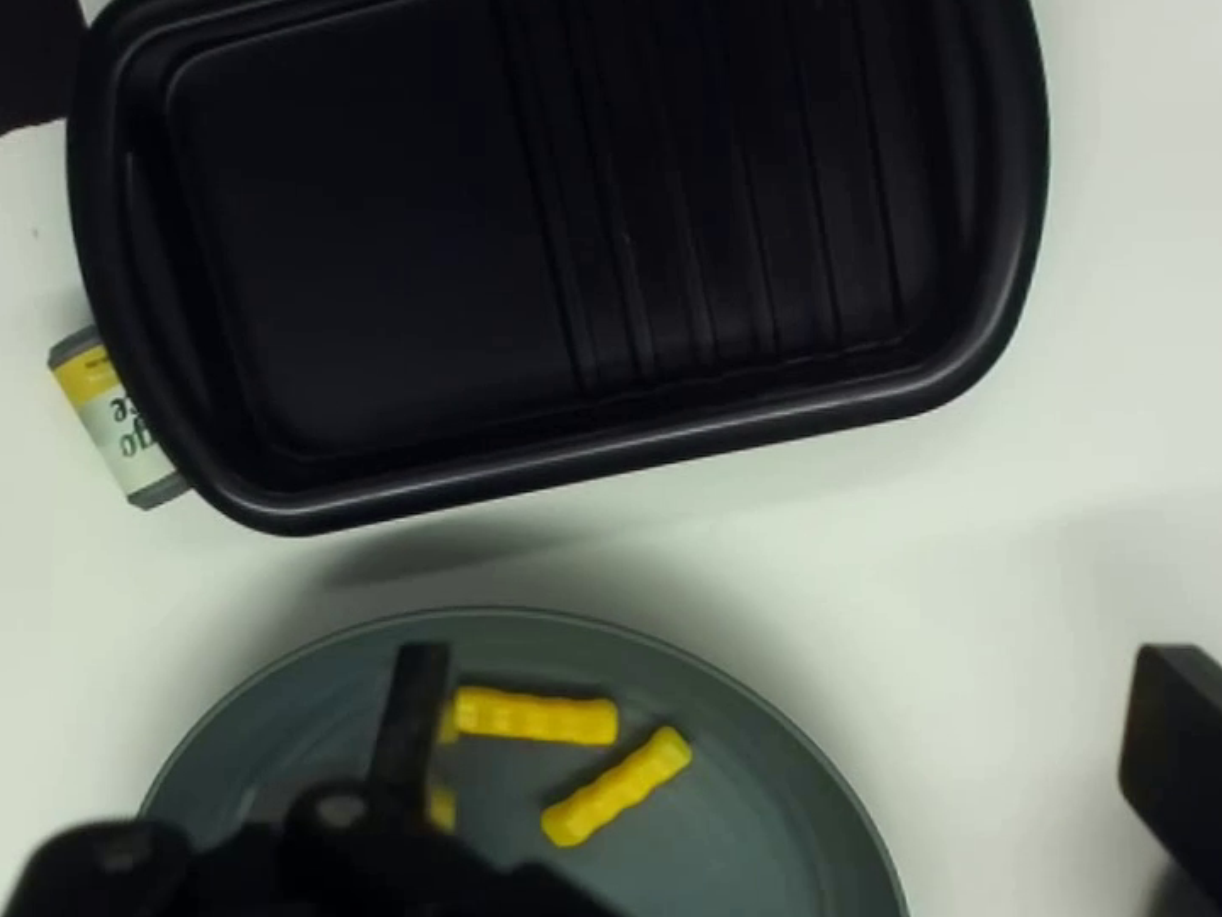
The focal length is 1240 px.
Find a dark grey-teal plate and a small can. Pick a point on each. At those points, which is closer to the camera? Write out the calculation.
Dark grey-teal plate: pixel (747, 868), depth ~ 40.4 cm
Small can: pixel (151, 483), depth ~ 36.6 cm
Depths: 36.6 < 40.4
Answer: small can
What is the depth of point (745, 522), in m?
0.378
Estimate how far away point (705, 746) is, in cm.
39.0
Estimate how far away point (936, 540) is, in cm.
37.4
